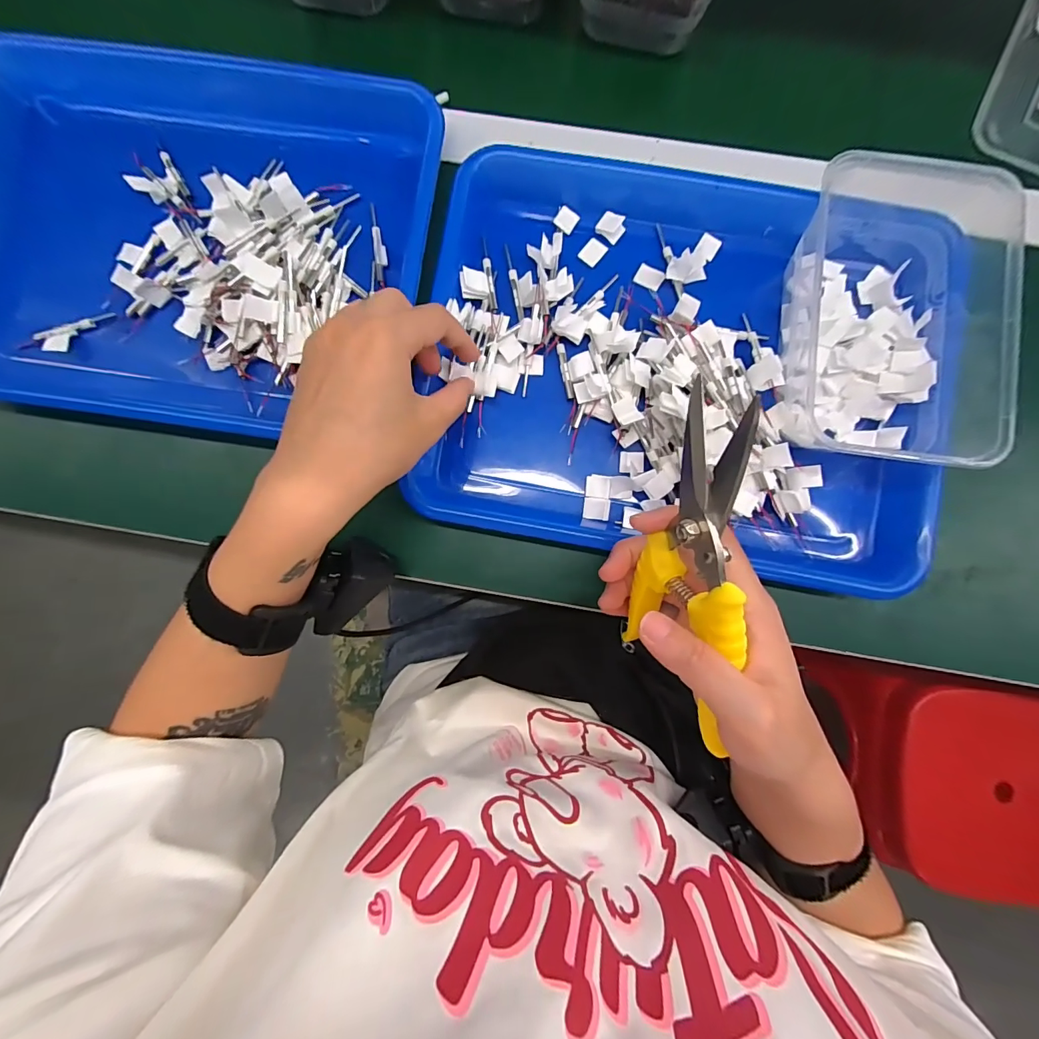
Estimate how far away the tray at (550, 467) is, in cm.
28.0
